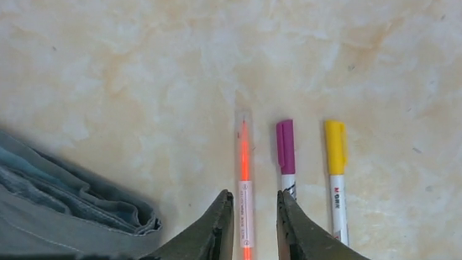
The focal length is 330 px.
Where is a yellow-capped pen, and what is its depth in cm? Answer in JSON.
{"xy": [335, 128], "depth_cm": 24.3}
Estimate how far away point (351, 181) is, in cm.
25.2
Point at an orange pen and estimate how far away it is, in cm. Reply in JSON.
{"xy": [244, 117], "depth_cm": 25.2}
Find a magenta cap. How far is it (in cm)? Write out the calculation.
Pixel: (285, 127)
Opposite edges: (284, 120), (287, 173)
Apparent size = sqrt((287 - 284)**2 + (173 - 120)**2) = 53 px
Physical size ~ 3.9 cm
Depth = focal length * physical size / apparent size = 330 * 3.9 / 53 = 24.3 cm
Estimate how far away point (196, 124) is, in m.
0.25
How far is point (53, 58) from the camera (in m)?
0.25
